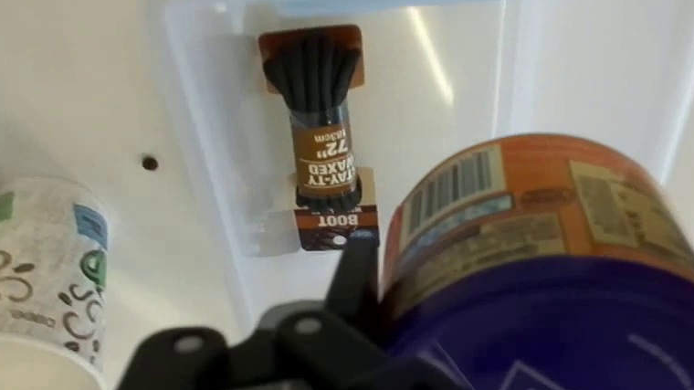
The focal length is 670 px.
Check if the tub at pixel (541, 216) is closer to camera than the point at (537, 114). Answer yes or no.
Yes.
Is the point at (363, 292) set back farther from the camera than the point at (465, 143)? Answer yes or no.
No.
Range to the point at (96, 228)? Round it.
Its depth is about 38 cm.
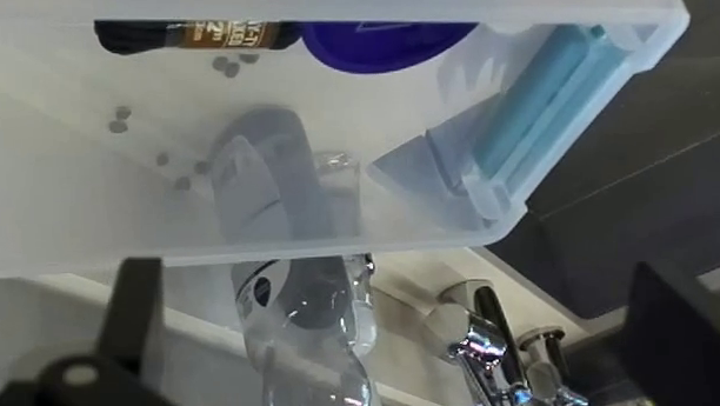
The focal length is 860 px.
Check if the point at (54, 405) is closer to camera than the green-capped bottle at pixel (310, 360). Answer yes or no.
Yes.
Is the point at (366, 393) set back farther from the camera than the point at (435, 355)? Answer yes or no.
No.
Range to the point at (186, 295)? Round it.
Its depth is about 53 cm.
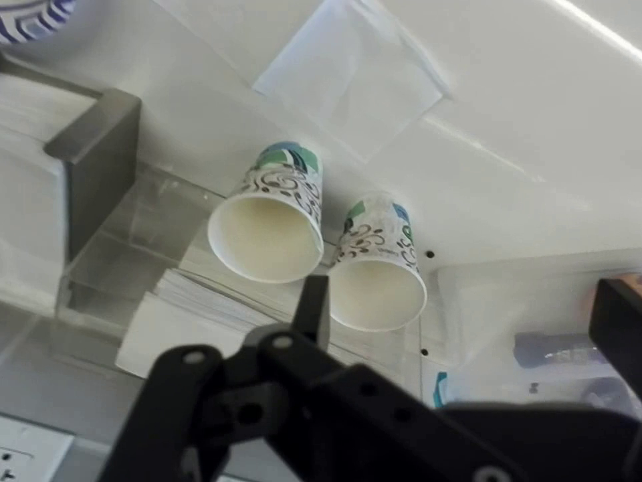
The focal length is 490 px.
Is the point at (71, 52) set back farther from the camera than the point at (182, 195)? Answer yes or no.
No.
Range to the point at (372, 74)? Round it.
Its depth is about 40 cm.
